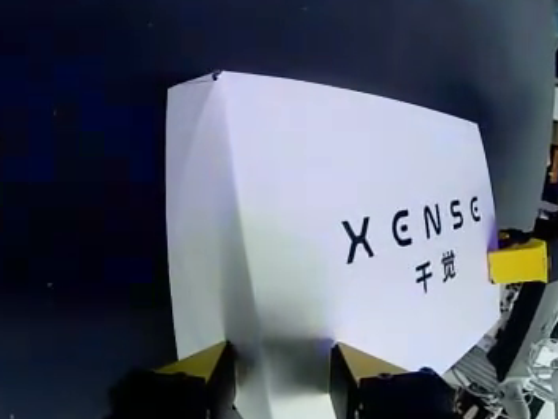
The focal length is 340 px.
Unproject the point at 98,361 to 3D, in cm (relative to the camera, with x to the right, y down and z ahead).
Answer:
(-9.1, 7.5, 13.7)

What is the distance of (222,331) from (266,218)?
0.150 feet

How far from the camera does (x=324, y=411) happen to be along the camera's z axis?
105mm

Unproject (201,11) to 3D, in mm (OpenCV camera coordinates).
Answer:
(-34, -86, 125)

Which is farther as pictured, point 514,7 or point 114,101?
point 514,7

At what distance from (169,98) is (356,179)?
8.0 centimetres

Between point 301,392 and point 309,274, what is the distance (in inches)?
1.64

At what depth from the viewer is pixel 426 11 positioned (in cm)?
19.8

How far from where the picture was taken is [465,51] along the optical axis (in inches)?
9.31

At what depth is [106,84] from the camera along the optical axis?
0.113 meters

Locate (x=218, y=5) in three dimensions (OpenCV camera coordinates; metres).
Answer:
(-0.027, -0.091, 0.128)

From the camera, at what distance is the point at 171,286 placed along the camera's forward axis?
5.73 inches

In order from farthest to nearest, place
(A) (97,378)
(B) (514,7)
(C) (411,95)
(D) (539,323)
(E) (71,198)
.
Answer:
(D) (539,323) > (B) (514,7) > (C) (411,95) > (A) (97,378) > (E) (71,198)

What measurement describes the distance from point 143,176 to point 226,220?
55 millimetres

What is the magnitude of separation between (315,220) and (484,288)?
0.472 ft

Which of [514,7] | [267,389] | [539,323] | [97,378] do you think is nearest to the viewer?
[267,389]

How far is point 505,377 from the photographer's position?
1022mm

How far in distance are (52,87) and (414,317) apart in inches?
7.01

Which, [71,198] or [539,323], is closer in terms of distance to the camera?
[71,198]

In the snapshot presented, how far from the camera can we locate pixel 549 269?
0.147 m

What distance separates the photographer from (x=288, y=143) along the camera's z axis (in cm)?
10.5

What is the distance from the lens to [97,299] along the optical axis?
0.433 feet

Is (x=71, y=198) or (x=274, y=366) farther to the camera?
(x=71, y=198)
